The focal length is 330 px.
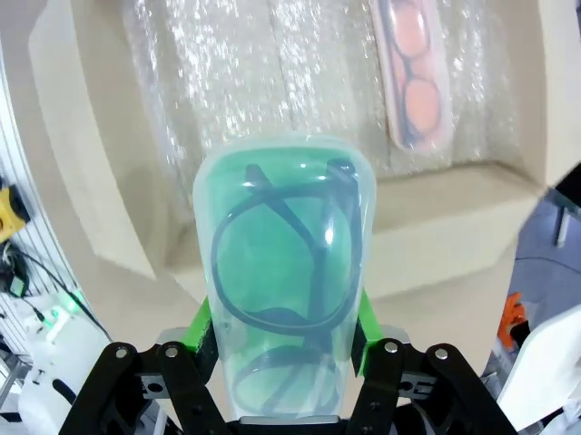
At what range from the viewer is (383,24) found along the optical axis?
0.798ft

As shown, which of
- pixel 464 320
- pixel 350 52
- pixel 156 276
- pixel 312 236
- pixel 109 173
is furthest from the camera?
pixel 464 320

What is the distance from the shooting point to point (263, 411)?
124 mm

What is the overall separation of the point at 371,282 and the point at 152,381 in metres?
0.26

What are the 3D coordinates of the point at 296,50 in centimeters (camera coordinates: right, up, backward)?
(0.5, 15.9, -27.2)

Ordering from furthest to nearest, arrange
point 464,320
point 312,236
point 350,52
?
point 464,320
point 350,52
point 312,236

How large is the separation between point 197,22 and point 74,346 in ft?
2.02

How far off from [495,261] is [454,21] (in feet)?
0.90

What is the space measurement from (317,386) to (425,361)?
47mm

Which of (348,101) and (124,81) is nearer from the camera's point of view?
(124,81)

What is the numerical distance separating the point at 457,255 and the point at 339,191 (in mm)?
259

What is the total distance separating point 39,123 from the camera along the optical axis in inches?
11.01

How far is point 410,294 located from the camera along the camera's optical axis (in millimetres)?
405

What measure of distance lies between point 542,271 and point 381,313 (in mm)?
1776

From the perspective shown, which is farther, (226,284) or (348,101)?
(348,101)

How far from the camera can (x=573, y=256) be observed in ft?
4.96

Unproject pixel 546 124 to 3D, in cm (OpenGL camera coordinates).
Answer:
(22.9, 8.9, -22.2)

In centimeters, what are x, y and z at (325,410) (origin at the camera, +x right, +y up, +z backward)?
(1.5, -8.2, -12.6)

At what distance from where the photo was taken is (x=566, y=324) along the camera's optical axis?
51.5 cm

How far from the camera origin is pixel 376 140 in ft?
1.03

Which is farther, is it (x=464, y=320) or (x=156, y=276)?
(x=464, y=320)

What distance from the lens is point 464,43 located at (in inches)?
10.52

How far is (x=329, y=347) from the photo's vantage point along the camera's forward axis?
117 mm
